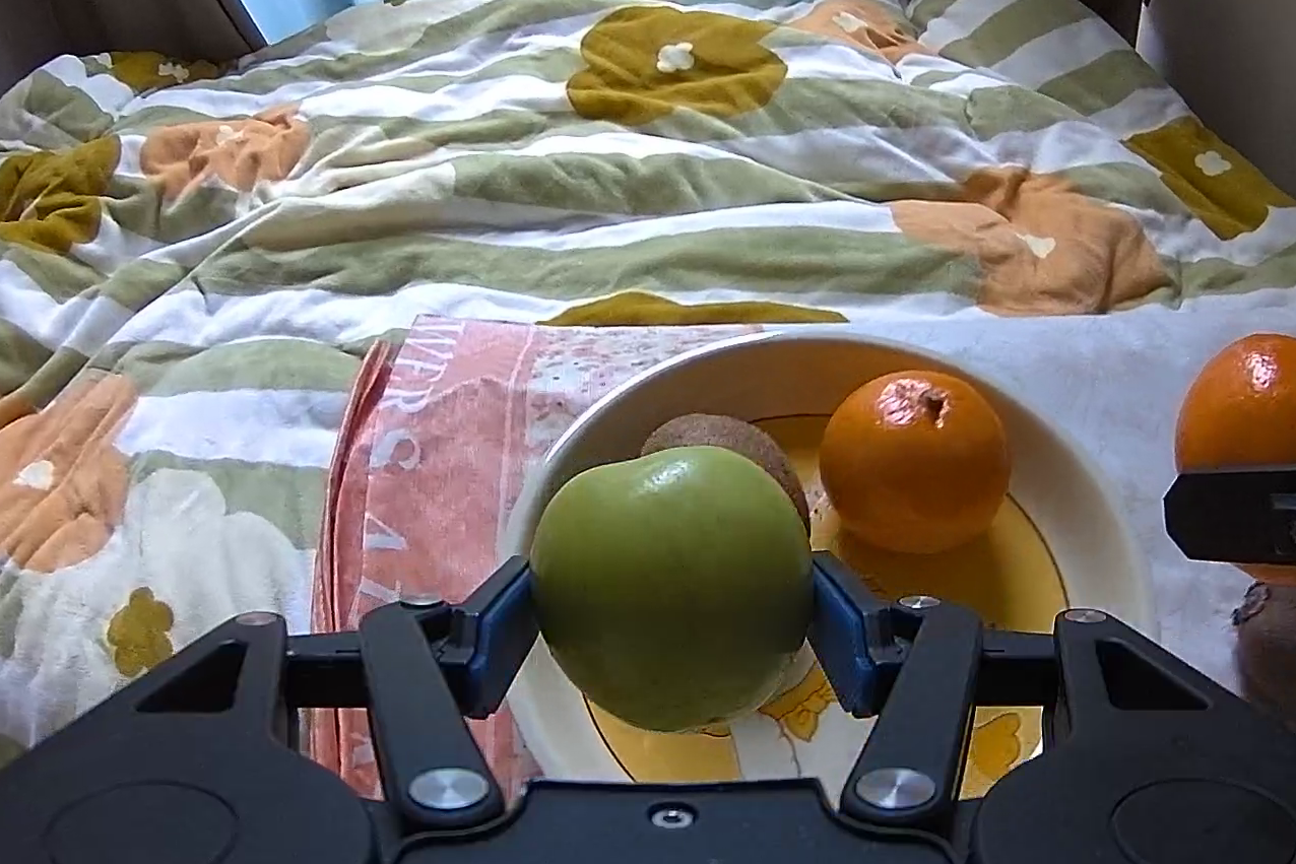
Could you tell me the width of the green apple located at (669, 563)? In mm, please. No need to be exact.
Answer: The green apple located at (669, 563) is roughly 49 millimetres across.
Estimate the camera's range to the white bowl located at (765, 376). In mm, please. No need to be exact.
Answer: In this image, the depth of the white bowl located at (765, 376) is roughly 273 millimetres.
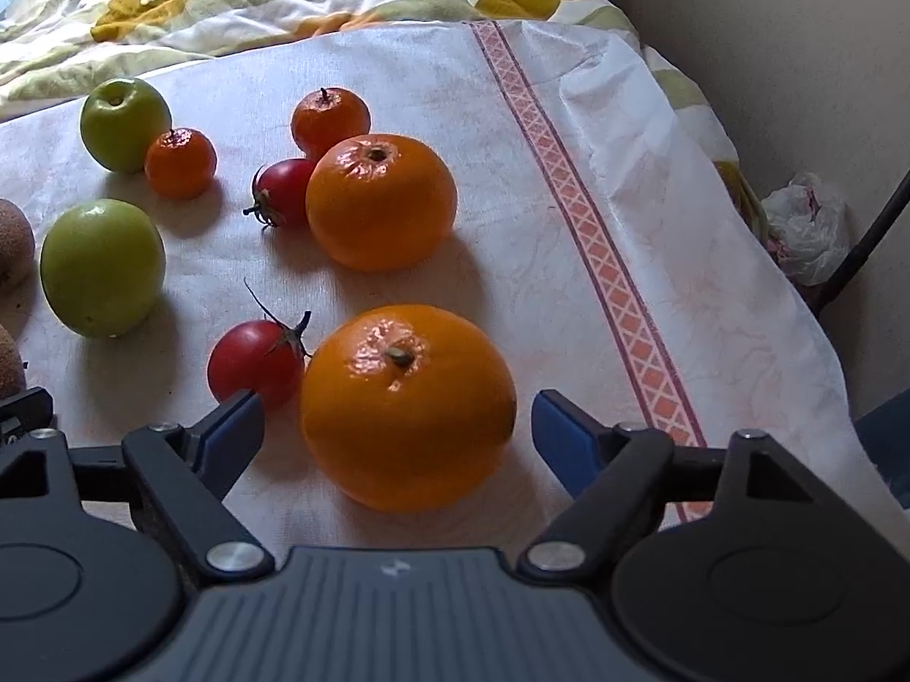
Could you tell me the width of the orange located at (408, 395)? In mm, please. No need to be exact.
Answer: The orange located at (408, 395) is roughly 58 millimetres across.
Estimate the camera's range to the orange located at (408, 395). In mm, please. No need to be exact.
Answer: In this image, the depth of the orange located at (408, 395) is roughly 132 millimetres.
